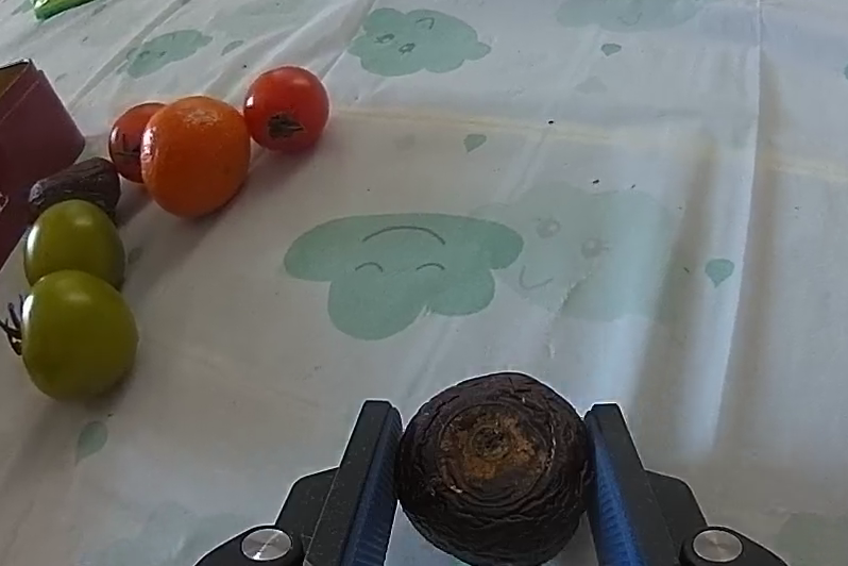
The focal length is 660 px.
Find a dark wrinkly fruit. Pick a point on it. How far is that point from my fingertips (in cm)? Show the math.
Where the fingertips would meet: at (492, 431), depth ≈ 12.9 cm
Dark wrinkly fruit: at (493, 463), depth ≈ 10.6 cm
Ahead = object depth - fingertip depth = 10.6 - 12.9 = -2.3 cm
Right of the fingertips ≈ 0.0 cm
Down from the fingertips ≈ -0.1 cm
Distance = sqrt(ahead^2 + right^2 + down^2) = sqrt((-2.3)^2 + 0.0^2 + (-0.1)^2) = 2.3 cm
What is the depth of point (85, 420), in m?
0.163
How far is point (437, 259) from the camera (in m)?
0.181
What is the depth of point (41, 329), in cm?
14.7
